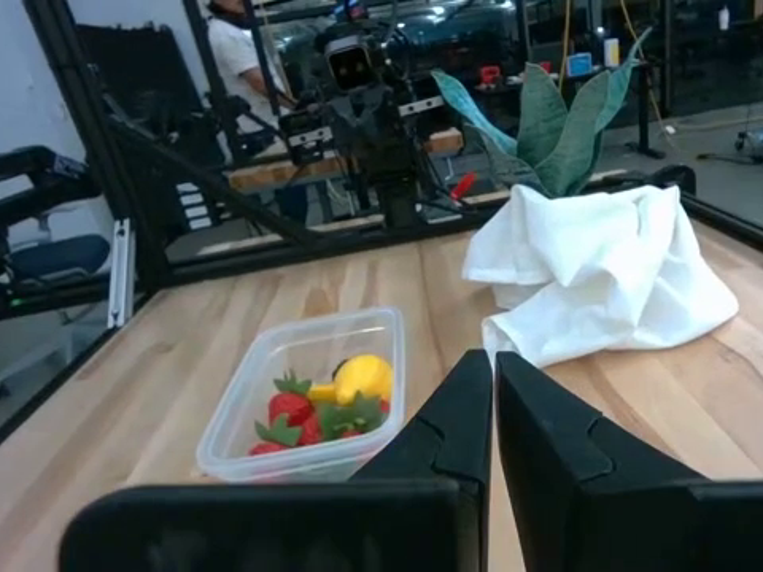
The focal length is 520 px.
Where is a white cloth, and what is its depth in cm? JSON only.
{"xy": [590, 262], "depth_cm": 39.7}
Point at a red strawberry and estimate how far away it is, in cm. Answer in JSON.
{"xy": [290, 404], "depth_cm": 36.6}
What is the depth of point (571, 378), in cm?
38.3
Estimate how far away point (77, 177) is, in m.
0.72
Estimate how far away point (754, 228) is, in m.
0.54
